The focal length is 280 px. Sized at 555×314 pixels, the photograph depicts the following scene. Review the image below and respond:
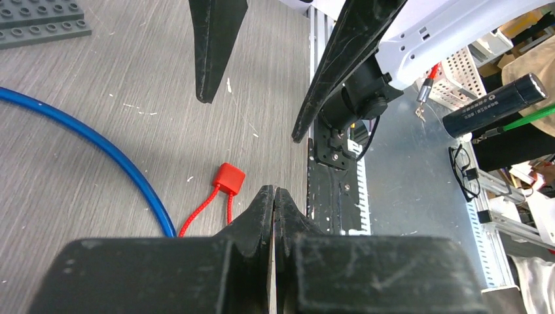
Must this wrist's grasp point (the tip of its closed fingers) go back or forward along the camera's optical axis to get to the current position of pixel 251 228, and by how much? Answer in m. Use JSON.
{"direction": "back", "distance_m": 0.061}

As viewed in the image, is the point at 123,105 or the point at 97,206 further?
the point at 123,105

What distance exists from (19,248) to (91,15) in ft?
0.959

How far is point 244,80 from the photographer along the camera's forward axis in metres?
0.462

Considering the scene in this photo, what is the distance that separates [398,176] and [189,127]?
16.68 inches

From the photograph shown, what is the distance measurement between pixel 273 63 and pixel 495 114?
1.880 feet

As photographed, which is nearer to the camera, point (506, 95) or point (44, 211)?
point (44, 211)

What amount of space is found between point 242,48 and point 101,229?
35.3 cm

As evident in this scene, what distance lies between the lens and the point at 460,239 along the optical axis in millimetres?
604

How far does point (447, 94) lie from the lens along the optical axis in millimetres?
786

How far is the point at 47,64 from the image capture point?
0.315m

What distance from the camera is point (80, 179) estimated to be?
28.9cm

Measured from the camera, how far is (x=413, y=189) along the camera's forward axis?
0.587m

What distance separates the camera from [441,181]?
2.152ft

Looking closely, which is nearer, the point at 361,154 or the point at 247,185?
the point at 247,185

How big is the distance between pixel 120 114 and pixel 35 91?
0.272 ft

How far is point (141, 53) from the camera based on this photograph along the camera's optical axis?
1.255ft

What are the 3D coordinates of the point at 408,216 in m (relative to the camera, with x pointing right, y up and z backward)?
(0.253, -0.113, -0.542)

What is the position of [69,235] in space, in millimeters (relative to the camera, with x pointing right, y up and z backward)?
(-198, -74, -267)

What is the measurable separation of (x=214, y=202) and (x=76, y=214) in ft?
0.469

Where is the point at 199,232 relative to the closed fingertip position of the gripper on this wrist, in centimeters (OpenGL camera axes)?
(-8.8, -6.9, -18.1)

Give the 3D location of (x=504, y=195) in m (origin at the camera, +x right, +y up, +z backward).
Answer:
(0.632, -0.106, -0.778)

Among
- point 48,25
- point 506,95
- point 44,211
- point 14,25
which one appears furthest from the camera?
point 506,95

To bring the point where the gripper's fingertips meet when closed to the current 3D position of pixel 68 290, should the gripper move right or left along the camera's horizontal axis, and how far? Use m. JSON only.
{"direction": "left", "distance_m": 0.020}

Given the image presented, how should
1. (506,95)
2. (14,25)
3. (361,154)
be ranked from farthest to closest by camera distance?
(506,95)
(361,154)
(14,25)

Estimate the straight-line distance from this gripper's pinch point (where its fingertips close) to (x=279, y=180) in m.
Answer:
0.271

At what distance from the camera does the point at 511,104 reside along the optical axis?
660 millimetres
